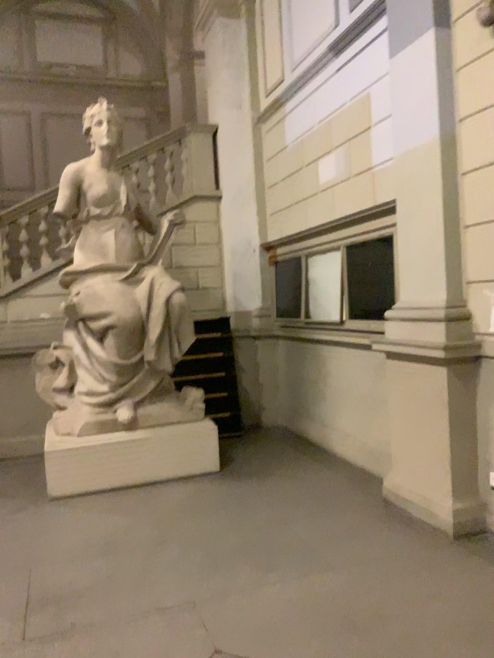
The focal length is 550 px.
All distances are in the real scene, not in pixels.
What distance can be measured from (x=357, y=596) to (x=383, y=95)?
3.77m

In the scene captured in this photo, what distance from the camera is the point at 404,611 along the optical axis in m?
2.79

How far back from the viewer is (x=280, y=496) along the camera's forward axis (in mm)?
4477

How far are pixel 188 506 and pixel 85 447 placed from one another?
1.13 metres

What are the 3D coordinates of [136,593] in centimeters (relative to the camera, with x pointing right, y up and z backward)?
(-62, -153, -309)

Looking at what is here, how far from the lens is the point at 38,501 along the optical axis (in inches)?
182

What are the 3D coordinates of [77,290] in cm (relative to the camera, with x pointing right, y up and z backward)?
(-153, 28, -496)

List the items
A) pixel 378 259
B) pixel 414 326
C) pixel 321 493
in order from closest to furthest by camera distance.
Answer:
pixel 414 326
pixel 321 493
pixel 378 259

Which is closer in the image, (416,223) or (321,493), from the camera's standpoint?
(416,223)

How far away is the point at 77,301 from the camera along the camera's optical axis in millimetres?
4953

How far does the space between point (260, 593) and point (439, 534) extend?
4.49ft

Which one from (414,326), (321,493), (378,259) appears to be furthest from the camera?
(378,259)

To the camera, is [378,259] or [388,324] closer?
[388,324]

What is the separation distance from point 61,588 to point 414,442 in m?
2.58

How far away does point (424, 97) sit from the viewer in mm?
3896

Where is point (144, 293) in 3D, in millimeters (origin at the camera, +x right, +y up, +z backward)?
(-918, 260, -4945)

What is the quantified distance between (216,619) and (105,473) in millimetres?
2344

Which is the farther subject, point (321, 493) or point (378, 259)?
point (378, 259)

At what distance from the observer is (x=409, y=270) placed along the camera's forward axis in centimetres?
416

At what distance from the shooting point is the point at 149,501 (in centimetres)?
450

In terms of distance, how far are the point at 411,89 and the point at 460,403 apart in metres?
2.34

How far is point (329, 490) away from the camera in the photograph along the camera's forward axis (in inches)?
179

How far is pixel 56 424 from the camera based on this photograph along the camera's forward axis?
16.3ft
